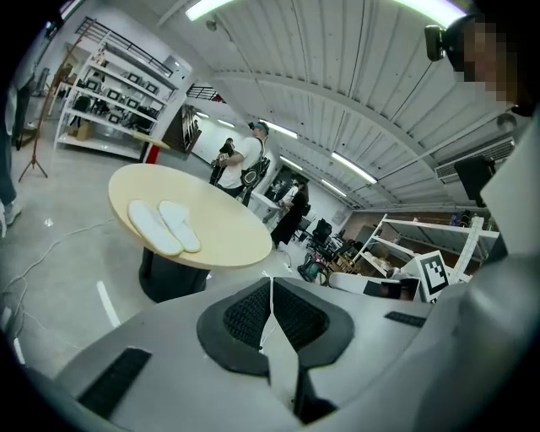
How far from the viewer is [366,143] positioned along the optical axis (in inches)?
83.80

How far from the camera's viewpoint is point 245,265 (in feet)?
1.562

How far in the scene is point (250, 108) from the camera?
3.639 metres

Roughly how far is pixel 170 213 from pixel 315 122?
347.6cm

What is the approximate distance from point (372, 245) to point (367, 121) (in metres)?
2.569

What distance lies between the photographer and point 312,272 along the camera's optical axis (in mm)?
2370

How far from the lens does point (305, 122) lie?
2.881 m

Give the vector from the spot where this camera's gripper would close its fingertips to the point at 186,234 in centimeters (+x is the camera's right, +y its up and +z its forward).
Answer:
(-30.2, -1.7, 27.7)

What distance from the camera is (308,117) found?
8.589 ft

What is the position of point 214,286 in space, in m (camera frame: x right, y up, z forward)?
(-0.554, -0.695, 1.077)

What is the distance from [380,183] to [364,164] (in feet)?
2.652

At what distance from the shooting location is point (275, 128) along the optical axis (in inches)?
126.83

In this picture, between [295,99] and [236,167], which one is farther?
[295,99]

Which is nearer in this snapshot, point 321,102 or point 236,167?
point 236,167

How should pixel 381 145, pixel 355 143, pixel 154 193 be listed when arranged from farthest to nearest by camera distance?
pixel 355 143, pixel 381 145, pixel 154 193

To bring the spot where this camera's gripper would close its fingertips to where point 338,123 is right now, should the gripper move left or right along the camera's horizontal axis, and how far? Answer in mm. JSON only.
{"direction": "right", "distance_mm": 1386}

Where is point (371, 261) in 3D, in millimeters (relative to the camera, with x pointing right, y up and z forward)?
(1809, -851, 1909)

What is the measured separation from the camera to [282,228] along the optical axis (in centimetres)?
269.1

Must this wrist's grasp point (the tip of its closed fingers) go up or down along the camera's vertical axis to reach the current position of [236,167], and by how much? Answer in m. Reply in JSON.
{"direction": "up", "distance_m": 0.587}

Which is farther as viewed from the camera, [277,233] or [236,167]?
[277,233]

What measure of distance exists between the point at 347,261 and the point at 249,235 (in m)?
2.735

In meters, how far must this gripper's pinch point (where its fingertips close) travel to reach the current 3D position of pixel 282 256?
2.637

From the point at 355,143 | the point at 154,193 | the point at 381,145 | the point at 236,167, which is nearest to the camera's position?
the point at 154,193

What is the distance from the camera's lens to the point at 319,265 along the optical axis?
235.6cm

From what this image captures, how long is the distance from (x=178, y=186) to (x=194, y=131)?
6649 mm

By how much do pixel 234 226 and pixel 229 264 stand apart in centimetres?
32.4

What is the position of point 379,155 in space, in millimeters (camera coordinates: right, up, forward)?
(2317, 1277, 2145)
